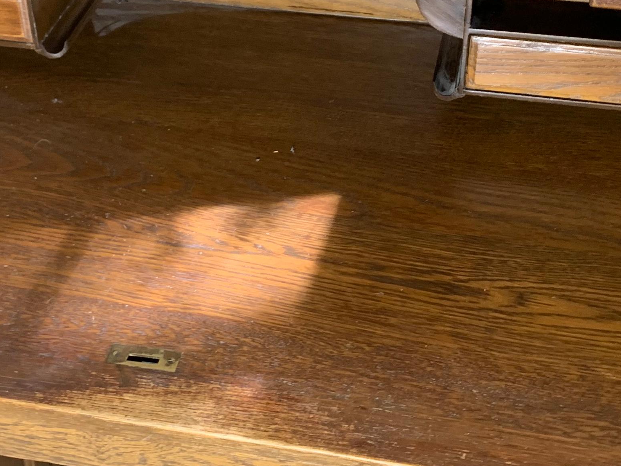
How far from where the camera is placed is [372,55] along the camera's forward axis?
156 cm

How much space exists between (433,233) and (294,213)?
0.52ft

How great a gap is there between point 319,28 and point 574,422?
0.73 metres

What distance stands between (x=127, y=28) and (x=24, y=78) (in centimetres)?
17

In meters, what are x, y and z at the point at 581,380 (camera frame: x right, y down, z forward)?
(0.26, 0.14, 1.13)

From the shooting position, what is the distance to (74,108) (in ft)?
4.81

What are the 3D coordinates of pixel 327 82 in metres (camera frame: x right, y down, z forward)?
(0.02, -0.20, 1.52)

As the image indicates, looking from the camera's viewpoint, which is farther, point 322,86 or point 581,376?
point 322,86

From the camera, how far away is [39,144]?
1406 millimetres

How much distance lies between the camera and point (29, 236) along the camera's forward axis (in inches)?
50.5

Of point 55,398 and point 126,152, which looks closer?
point 55,398

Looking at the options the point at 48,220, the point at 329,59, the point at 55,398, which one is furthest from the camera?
the point at 329,59

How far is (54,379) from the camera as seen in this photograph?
1.12 metres

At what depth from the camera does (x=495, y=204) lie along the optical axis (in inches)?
52.2

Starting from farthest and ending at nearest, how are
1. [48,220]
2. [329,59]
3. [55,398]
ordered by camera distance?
1. [329,59]
2. [48,220]
3. [55,398]

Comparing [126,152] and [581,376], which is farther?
[126,152]

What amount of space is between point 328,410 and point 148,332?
8.1 inches

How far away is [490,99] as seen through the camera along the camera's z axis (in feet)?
4.93

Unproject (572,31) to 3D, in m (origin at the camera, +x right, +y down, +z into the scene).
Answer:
(0.29, -0.23, 1.28)

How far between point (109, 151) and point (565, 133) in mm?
568

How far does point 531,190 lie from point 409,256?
0.19 m

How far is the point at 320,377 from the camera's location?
113 cm

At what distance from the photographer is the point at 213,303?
1.20 m
